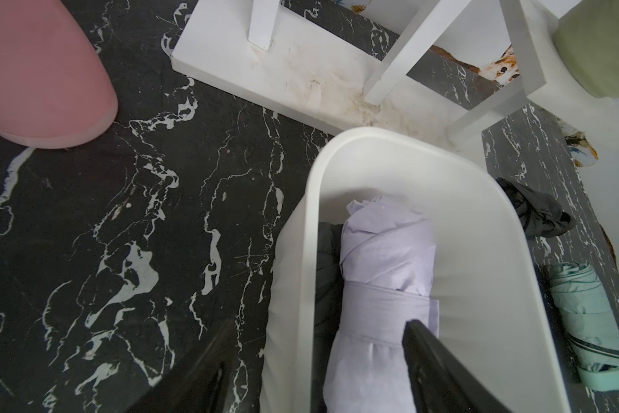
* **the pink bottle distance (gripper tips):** 0.212 m
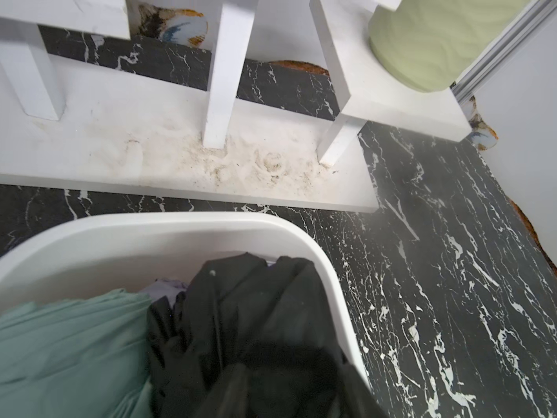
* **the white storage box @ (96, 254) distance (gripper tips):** 0.110 m
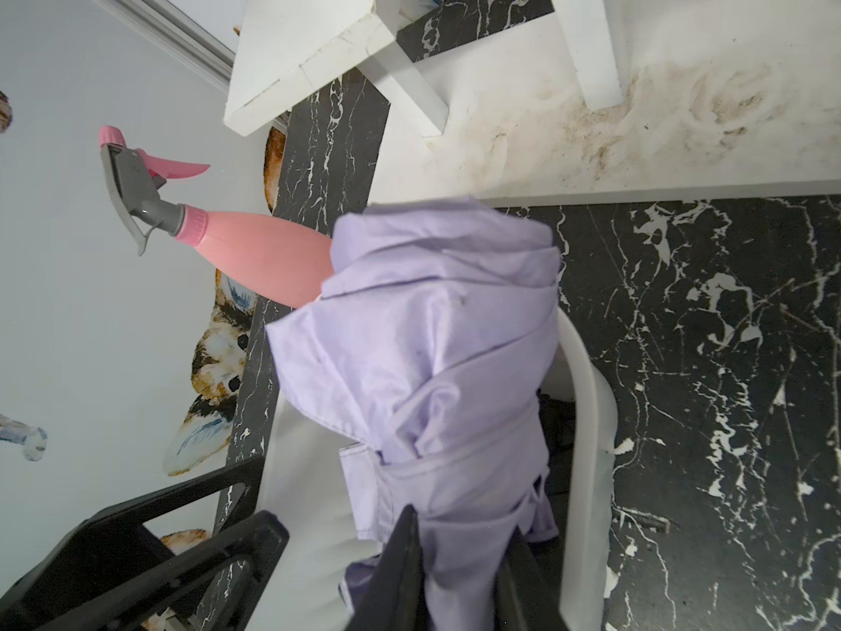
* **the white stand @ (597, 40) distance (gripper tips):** 0.244 m
